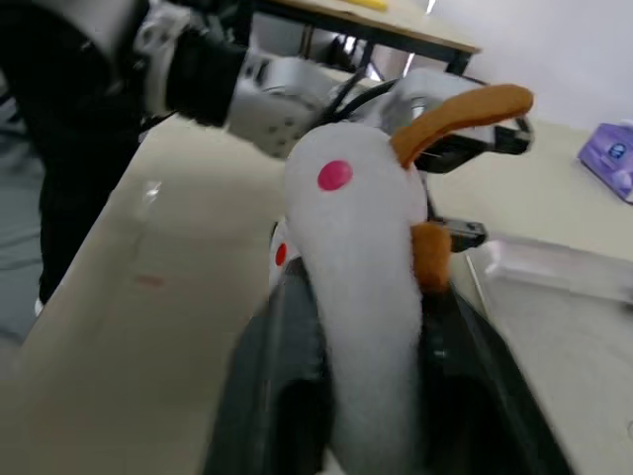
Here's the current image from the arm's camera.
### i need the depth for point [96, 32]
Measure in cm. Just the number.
20.2

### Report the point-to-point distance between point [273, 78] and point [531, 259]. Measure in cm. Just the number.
24.8

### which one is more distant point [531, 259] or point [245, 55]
point [531, 259]

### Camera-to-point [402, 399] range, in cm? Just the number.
5.9

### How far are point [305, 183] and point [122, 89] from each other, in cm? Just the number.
20.5

